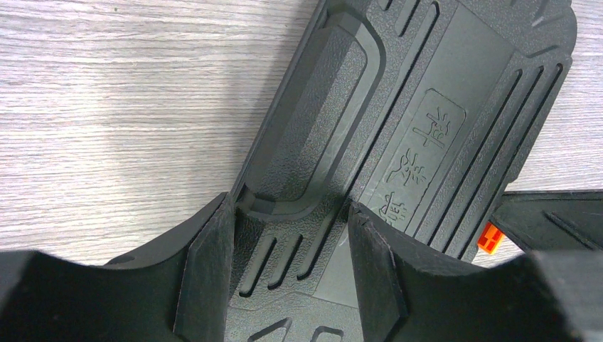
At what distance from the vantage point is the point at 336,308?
15.7cm

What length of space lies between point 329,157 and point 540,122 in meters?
0.129

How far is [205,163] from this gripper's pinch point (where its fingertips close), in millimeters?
70

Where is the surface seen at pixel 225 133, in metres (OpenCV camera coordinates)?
(-0.046, -0.023, 0.185)

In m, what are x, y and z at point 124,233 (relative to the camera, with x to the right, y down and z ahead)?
(-0.105, 0.037, 0.182)

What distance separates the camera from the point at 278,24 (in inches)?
7.06

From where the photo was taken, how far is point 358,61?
0.130m

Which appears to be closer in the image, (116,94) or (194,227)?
(194,227)

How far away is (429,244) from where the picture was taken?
0.167m

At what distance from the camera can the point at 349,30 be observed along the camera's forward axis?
12.7cm

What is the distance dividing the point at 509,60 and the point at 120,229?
232 millimetres

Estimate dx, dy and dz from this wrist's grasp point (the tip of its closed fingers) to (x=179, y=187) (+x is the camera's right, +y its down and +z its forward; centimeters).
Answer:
(-7.0, -0.9, 3.5)

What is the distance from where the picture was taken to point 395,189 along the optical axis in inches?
5.94

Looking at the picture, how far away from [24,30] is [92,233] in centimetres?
10.8

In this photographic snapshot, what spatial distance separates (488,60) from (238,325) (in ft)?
0.573

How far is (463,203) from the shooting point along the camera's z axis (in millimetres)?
168

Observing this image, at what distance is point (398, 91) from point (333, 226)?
0.225ft

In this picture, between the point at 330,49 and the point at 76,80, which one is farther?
the point at 76,80

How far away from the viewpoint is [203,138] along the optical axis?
182mm

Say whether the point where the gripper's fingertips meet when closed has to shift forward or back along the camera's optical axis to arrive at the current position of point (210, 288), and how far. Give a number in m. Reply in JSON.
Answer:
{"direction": "back", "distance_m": 0.052}

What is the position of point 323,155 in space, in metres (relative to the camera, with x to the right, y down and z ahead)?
(0.010, -0.007, 0.136)

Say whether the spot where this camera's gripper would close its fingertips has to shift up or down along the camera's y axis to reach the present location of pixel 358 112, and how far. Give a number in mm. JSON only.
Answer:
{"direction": "up", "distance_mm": 44}

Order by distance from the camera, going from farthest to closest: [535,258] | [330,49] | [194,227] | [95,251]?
[95,251] > [330,49] > [194,227] > [535,258]

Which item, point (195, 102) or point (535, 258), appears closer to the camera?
point (535, 258)

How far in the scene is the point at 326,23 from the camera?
0.131m

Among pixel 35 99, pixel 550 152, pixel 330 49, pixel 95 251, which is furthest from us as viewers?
pixel 550 152

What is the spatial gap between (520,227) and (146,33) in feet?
0.767
